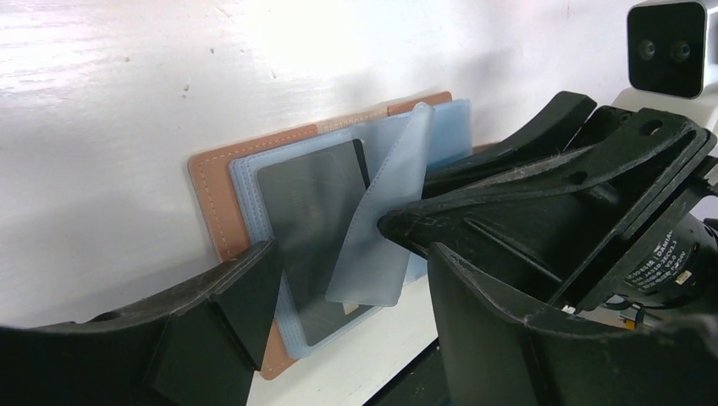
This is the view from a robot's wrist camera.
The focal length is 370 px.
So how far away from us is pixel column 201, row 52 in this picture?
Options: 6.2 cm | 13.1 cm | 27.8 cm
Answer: 13.1 cm
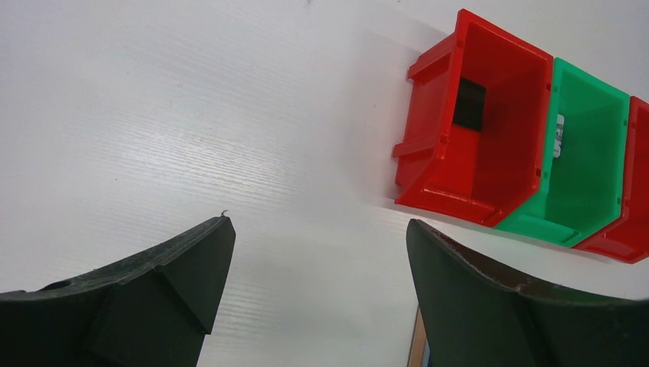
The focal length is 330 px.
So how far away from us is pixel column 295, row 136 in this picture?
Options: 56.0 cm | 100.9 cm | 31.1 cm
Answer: 31.1 cm
